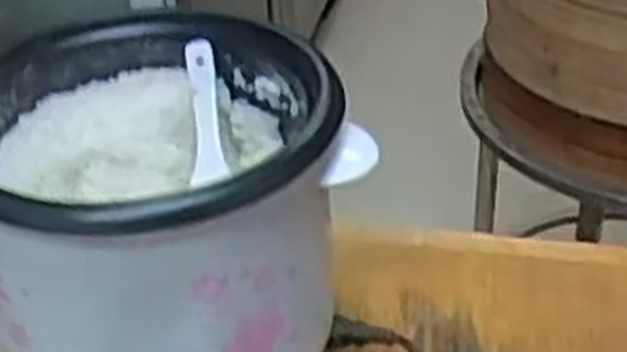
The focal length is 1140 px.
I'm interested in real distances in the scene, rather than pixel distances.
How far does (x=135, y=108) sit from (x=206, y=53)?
0.072 meters

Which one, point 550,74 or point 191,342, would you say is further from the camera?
point 550,74

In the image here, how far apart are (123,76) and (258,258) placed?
0.772ft

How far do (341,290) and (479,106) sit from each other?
769 mm

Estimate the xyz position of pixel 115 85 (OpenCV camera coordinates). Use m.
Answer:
(-0.157, -0.072, 0.896)

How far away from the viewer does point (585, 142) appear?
1.568m

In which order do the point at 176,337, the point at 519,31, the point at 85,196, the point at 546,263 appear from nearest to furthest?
the point at 176,337
the point at 85,196
the point at 546,263
the point at 519,31

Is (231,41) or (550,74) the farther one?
(550,74)

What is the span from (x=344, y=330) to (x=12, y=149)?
0.958ft

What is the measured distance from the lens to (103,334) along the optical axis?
76.2cm

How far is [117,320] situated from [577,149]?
3.114ft

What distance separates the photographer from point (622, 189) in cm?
158.0

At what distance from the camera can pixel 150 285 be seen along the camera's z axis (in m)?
0.745

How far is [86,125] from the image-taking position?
0.863 metres

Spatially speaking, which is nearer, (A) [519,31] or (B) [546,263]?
(B) [546,263]

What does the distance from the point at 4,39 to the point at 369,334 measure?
1.153 meters

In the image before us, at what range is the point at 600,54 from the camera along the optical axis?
1.464 m

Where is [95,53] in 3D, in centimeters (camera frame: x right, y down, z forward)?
(-17.3, -9.8, 89.3)

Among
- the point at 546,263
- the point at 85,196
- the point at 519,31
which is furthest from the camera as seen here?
the point at 519,31

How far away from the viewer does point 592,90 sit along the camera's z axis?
1.514 metres

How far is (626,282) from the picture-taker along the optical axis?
37.66 inches

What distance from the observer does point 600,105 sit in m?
1.531

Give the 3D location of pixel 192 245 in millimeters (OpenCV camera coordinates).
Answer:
(-77, 44, 727)
